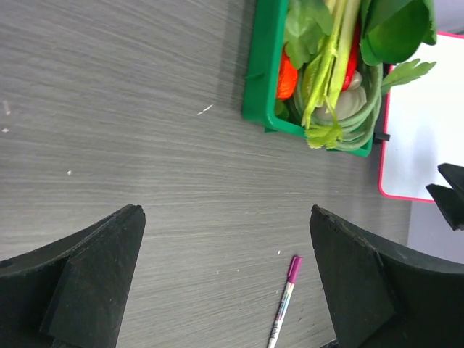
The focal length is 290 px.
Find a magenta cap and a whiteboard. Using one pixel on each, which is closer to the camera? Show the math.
Magenta cap: at (297, 260), depth ~ 45.1 cm
Whiteboard: at (424, 117), depth ~ 57.8 cm
Comparison: 45.1 < 57.8
Closer: magenta cap
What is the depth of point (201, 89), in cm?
33.1
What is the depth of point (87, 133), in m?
0.259
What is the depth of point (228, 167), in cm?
36.3
